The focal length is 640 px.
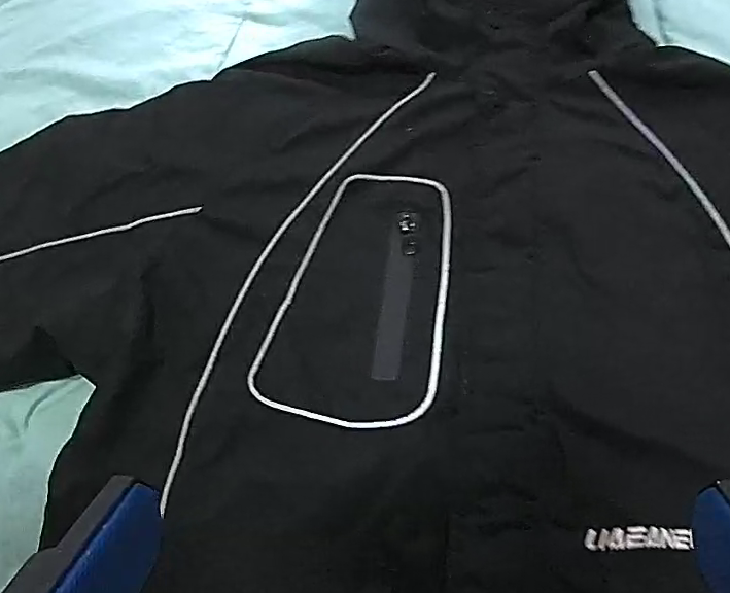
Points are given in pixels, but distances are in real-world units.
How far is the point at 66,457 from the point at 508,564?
0.270 metres

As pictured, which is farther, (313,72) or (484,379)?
(313,72)

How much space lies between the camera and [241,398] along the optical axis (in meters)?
0.366

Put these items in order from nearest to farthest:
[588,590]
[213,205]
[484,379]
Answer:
1. [588,590]
2. [484,379]
3. [213,205]

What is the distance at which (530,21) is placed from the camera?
0.434m

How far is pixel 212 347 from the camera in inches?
15.09

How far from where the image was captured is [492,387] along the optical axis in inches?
13.61

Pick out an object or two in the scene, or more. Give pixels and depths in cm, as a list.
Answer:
- white chest lettering [640,542]: 28.7 cm
- black hooded jacket [497,335]: 35.9 cm

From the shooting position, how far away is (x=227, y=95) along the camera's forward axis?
1.531ft

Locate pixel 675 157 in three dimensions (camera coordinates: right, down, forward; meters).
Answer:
(0.208, -0.095, 0.384)

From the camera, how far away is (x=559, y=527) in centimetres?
30.3

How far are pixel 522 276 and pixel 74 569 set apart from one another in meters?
0.324

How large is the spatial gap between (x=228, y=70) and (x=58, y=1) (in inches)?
11.23

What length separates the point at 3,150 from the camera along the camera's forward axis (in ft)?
1.594

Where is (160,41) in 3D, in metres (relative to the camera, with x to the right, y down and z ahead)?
(-0.186, -0.223, 0.511)

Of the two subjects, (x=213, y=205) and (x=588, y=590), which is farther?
(x=213, y=205)

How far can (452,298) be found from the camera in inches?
14.71

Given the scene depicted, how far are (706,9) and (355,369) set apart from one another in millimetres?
410
